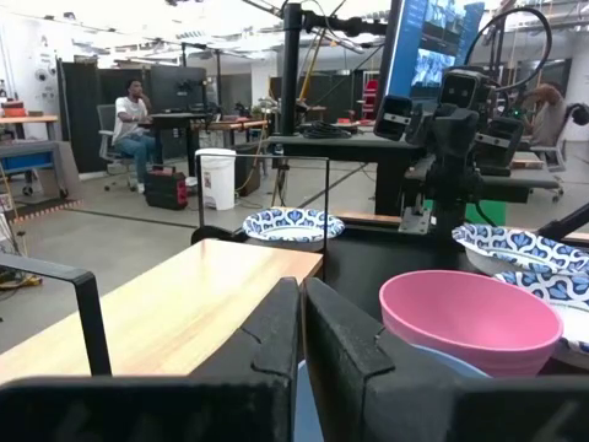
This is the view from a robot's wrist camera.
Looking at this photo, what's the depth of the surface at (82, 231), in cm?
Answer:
Approximately 352.1 cm.
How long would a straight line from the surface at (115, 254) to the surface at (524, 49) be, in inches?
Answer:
roughly 193.1 in
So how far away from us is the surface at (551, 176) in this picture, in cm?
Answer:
Around 105.2 cm.
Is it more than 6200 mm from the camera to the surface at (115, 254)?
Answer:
no
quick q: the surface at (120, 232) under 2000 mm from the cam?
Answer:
no
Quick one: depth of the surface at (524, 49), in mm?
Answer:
It's about 4736 mm away.
